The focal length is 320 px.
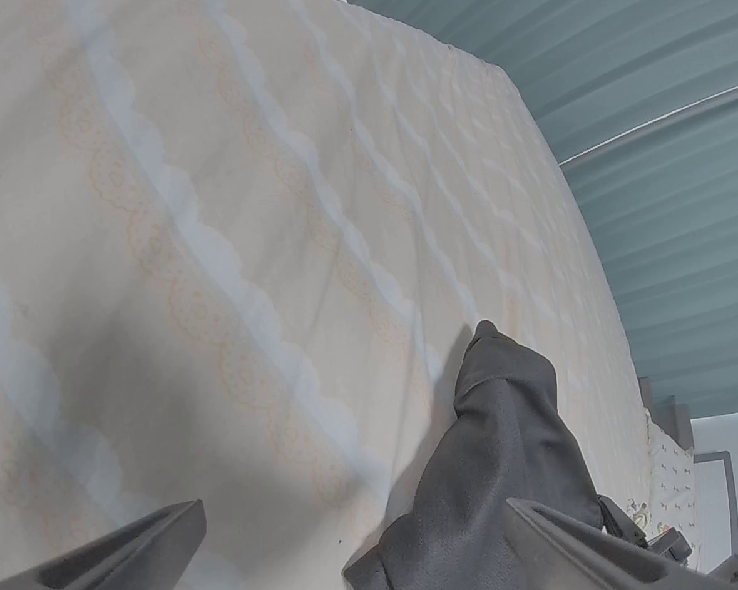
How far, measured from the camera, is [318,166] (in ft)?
0.556

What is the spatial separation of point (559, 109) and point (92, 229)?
1.670 meters

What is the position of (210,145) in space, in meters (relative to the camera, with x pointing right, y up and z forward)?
(-0.066, 0.066, 0.127)

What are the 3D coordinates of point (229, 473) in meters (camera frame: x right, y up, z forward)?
(-0.048, -0.060, 0.094)

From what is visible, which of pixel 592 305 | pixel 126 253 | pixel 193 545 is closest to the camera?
pixel 193 545

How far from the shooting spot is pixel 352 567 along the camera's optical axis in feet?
0.353

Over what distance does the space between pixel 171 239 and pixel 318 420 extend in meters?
0.090

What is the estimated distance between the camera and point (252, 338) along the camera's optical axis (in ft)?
0.386

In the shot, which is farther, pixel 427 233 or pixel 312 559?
pixel 427 233

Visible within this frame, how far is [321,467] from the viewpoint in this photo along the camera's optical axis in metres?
0.118

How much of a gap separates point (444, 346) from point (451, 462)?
76mm

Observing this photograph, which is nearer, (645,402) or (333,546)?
(333,546)

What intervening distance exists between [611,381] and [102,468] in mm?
887

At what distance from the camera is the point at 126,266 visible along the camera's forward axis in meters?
0.092

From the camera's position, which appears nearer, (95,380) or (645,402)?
(95,380)

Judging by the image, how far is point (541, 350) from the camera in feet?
1.053

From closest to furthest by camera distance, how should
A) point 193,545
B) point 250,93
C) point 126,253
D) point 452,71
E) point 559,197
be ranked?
point 193,545 → point 126,253 → point 250,93 → point 452,71 → point 559,197

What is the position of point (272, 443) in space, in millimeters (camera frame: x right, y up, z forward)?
(-36, -54, 109)

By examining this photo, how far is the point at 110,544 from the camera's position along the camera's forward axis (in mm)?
45

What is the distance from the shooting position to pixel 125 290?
0.294ft

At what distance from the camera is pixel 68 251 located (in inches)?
3.11

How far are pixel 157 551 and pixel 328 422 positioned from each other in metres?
0.083

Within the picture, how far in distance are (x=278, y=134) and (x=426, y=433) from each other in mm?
175
